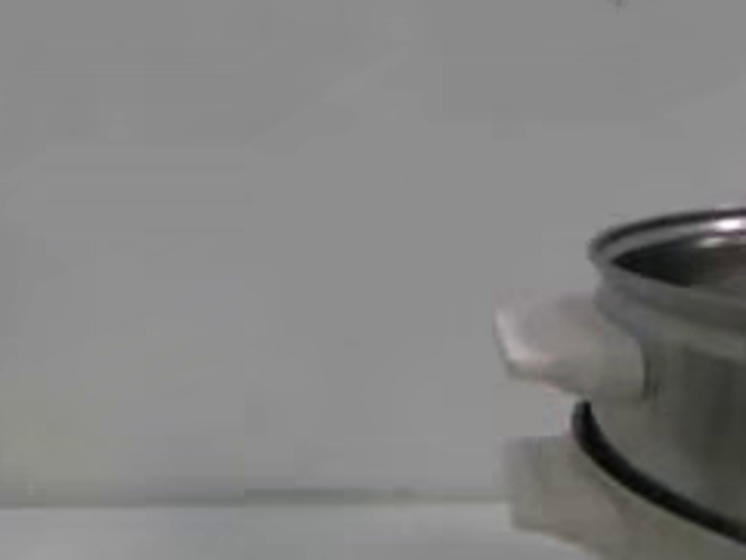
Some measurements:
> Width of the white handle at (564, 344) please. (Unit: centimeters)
4.4 centimeters
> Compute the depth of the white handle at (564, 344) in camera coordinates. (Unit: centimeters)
35.5 centimeters
